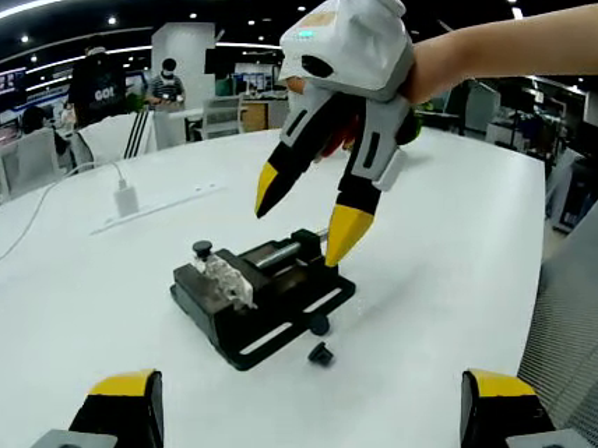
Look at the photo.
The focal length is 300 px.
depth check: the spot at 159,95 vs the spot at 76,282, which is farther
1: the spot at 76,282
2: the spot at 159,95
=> 2
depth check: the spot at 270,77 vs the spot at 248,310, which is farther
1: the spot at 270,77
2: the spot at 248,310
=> 1
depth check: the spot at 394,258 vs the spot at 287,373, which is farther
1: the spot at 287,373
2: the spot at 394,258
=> 2
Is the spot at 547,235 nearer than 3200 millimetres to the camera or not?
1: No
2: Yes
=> 2
